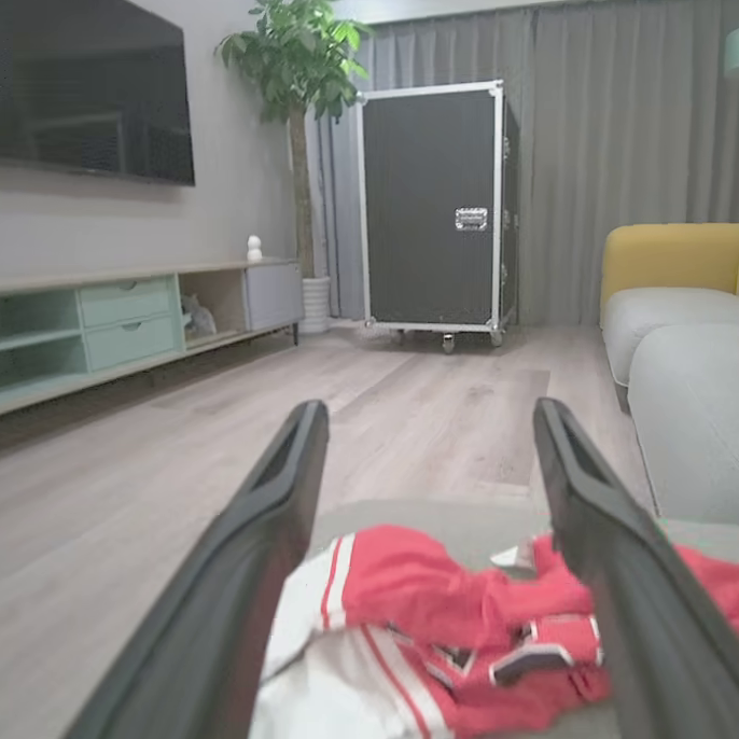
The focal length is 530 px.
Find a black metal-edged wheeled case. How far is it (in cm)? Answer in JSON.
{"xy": [431, 207], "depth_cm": 257.7}
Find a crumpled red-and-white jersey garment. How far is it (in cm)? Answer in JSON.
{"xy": [427, 599], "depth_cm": 28.2}
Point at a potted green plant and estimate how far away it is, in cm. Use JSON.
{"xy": [298, 50], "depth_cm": 283.6}
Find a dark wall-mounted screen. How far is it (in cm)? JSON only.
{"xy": [40, 71], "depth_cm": 173.9}
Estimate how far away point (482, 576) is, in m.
0.317
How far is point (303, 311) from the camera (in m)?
2.998
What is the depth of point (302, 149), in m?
3.120
